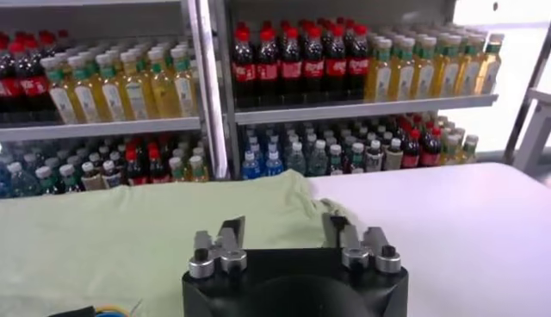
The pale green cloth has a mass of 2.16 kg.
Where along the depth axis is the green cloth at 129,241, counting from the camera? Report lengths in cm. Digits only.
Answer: 30.6
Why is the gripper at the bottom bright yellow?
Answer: It's black and grey, not yellow.
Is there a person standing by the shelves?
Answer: No, nobody is visible.
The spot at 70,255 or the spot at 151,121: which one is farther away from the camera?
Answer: spot at 151,121
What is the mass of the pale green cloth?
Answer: The pale green cloth has a mass of 2.16 kg.
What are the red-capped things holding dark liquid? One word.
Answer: Bottles
